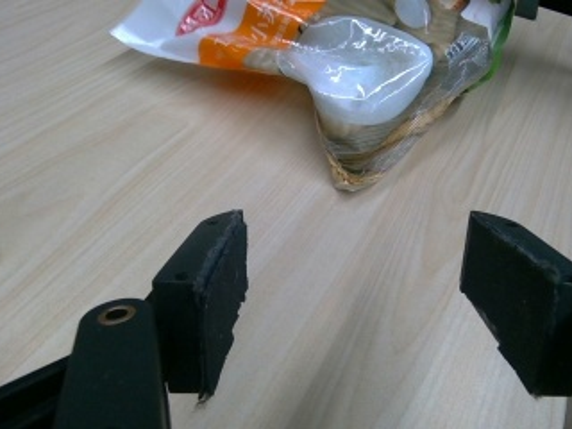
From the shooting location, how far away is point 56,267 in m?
0.18

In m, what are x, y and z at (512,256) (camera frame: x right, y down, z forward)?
(0.048, 0.009, 0.077)

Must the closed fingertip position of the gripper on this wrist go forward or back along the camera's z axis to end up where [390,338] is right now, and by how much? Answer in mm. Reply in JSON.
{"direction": "forward", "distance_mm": 49}

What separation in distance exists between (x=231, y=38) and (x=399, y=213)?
0.15 meters

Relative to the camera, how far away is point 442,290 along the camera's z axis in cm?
17.5

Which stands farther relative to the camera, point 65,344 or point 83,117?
point 83,117

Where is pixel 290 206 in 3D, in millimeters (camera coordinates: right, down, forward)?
(3, -4, 204)

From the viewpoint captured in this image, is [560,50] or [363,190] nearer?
[363,190]

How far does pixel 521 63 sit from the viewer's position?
0.30 m

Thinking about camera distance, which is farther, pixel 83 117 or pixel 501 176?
pixel 83 117

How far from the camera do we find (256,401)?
0.15m

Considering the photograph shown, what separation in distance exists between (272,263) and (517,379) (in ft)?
0.38

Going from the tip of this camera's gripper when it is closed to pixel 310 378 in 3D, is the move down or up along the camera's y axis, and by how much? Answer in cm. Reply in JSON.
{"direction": "down", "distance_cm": 5.7}

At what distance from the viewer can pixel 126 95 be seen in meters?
0.26

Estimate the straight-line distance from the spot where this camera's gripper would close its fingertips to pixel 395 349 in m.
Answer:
0.07

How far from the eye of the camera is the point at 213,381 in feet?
0.26

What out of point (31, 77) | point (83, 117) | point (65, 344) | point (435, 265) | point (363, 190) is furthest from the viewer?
point (31, 77)

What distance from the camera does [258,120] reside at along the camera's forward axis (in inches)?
9.61

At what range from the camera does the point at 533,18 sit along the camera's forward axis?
0.35m

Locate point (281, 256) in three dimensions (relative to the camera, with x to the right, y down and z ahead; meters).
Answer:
(-0.002, 0.020, 0.185)

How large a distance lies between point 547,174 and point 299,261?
0.543ft

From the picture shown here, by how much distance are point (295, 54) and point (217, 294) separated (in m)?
0.18

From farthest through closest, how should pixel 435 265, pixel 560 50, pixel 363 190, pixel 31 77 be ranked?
pixel 560 50, pixel 31 77, pixel 363 190, pixel 435 265

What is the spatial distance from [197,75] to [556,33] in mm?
324

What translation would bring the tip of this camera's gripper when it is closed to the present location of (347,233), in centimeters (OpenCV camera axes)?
(1.1, 0.2, 8.2)

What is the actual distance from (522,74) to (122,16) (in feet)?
1.04

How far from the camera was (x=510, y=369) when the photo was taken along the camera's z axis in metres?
0.15
